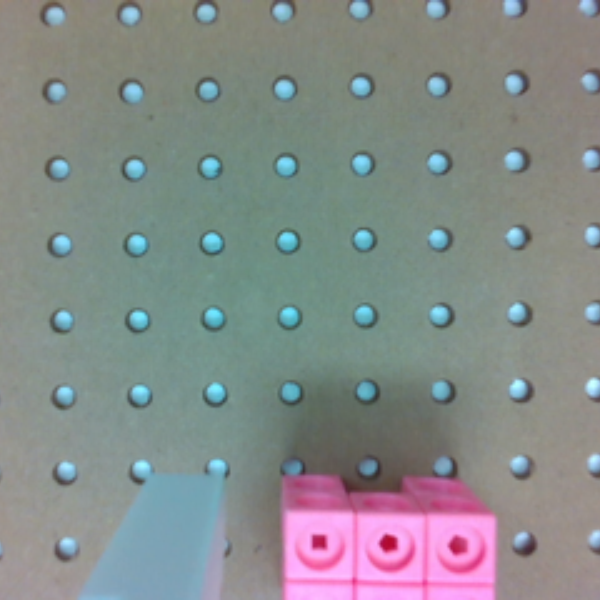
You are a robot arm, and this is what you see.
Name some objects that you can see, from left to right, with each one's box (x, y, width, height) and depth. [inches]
pink plastic block: [282, 475, 73, 107]; 8.5 in
pink plastic block: [350, 492, 78, 90]; 8.5 in
pink plastic block: [400, 478, 75, 20]; 9.6 in
pink plastic block: [405, 478, 93, 107]; 8.5 in

